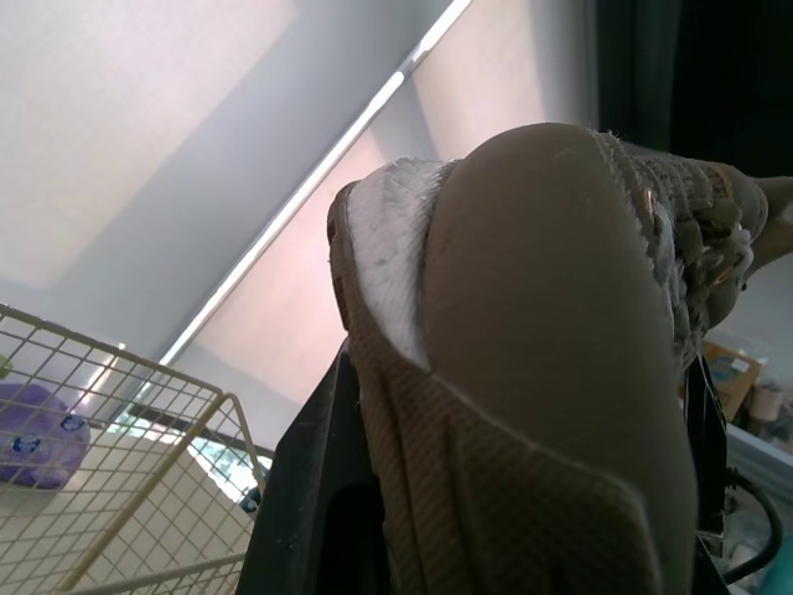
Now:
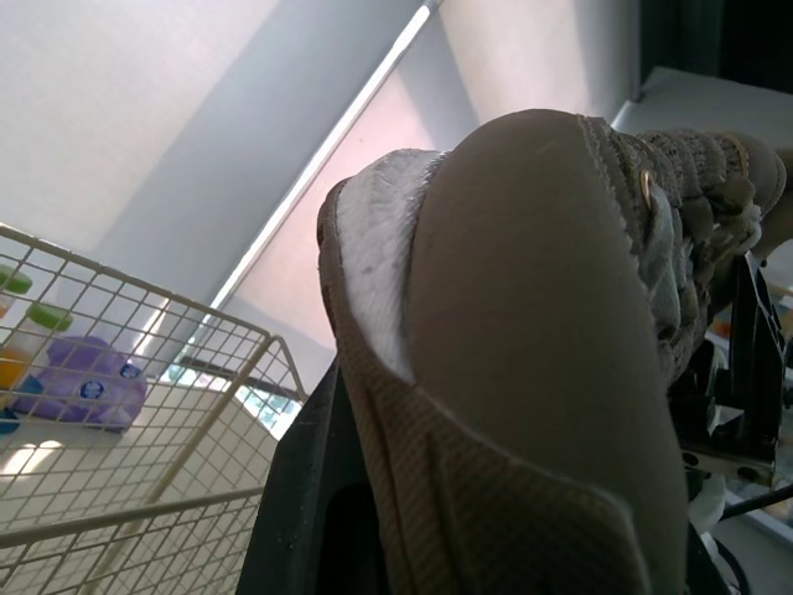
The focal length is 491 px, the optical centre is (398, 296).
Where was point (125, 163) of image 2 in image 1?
[90, 203]
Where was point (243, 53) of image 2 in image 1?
[219, 104]
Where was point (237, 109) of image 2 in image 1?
[209, 157]
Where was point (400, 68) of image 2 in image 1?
[374, 127]
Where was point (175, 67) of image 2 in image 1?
[149, 113]
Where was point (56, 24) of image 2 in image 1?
[30, 65]
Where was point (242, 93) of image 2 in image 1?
[215, 142]
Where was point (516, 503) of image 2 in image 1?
on the gripper
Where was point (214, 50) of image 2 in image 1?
[191, 99]
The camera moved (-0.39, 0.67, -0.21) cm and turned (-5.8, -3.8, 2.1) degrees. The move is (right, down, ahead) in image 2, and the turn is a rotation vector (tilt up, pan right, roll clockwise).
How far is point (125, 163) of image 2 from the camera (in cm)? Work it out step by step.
Same point in image 1: (90, 203)
Lens distortion: small
Without the rotation = (90, 203) rotated by (5.8, 3.8, -2.1) degrees = (123, 166)
Disparity in y = 166 − 163 = 3 px, too small to triangulate
Estimated depth ≈ 76.9 cm
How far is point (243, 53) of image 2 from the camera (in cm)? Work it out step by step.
Same point in image 1: (219, 104)
Lens distortion: small
Without the rotation = (219, 104) rotated by (5.8, 3.8, -2.1) degrees = (240, 56)
Disparity in x = 240 − 243 = -3 px, too small to triangulate
Estimated depth ≈ 82.9 cm
